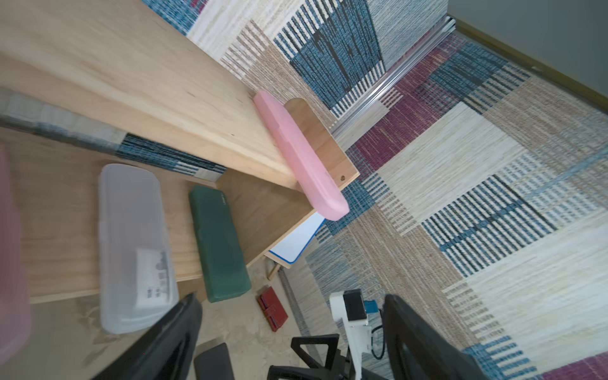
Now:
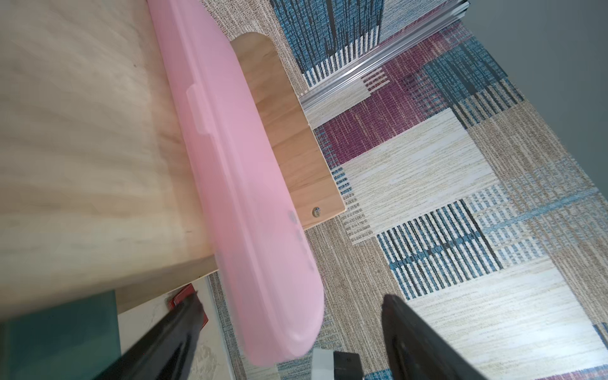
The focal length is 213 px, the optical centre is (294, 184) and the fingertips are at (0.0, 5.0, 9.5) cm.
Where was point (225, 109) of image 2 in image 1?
[290, 133]
